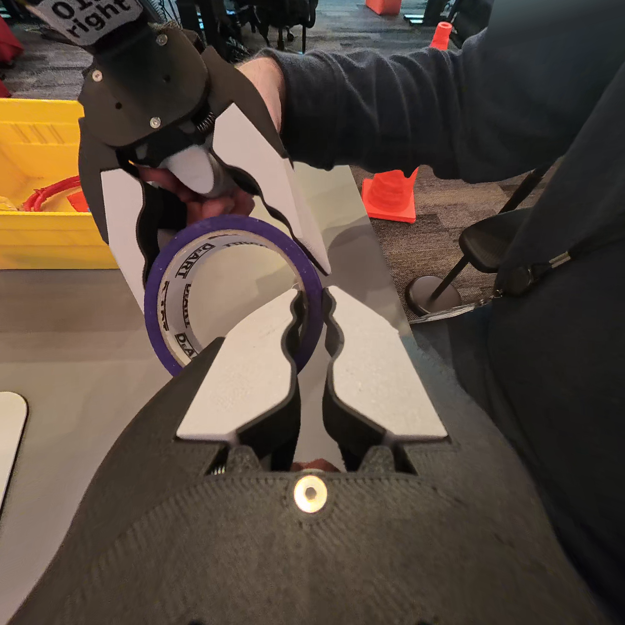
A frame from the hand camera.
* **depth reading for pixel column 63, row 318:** 307 mm.
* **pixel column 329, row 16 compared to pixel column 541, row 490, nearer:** Pixel column 541, row 490.
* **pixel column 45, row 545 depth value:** 212 mm.
